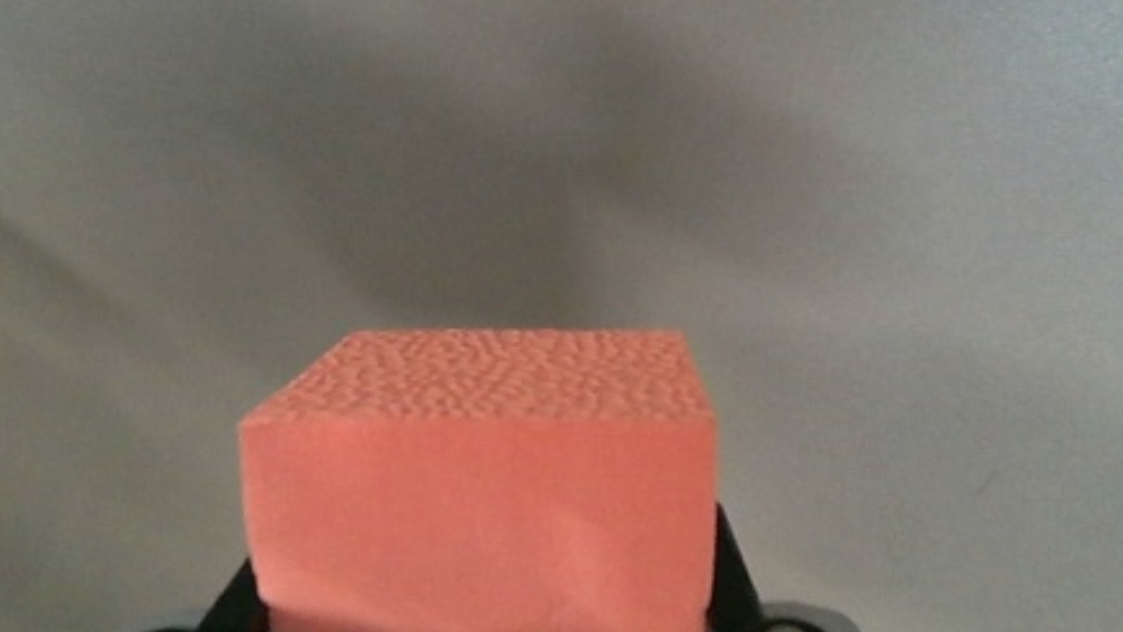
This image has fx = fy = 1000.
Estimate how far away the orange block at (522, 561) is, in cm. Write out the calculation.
True size ≈ 5.6 cm
Opposite edges: (255, 561), (710, 561)
Size in the image = 710 − 255 = 455 px
Distance from the camera = focal length × true size / size in the image = 1000 × 5.6 / 455 = 12.3 cm
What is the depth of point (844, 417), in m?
0.259
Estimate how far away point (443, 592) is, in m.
0.120
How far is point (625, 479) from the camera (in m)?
0.119
